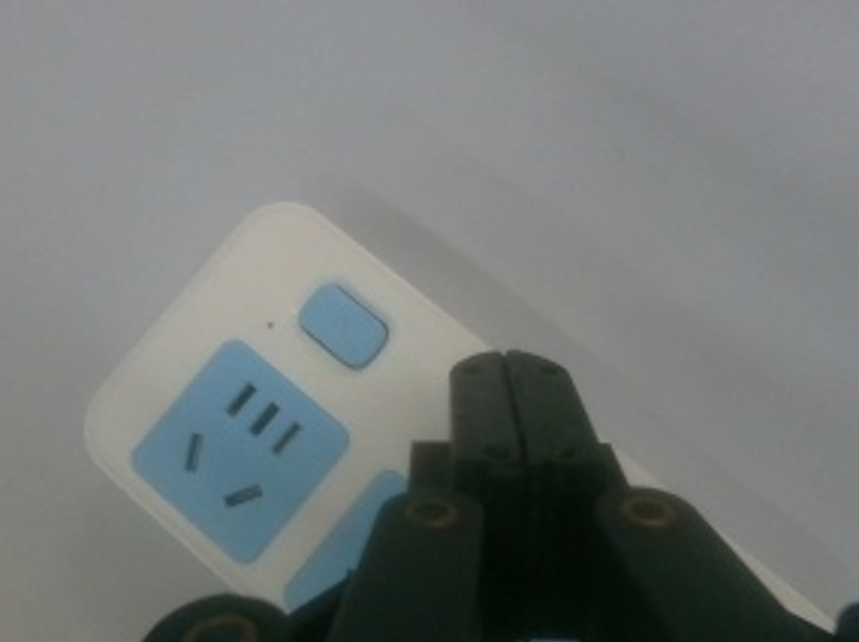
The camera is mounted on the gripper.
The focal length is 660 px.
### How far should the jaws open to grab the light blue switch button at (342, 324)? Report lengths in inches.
Roughly 0.5in.

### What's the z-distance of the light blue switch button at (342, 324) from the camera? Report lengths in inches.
Roughly 5.2in.

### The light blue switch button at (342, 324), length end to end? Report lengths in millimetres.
Roughly 18mm.

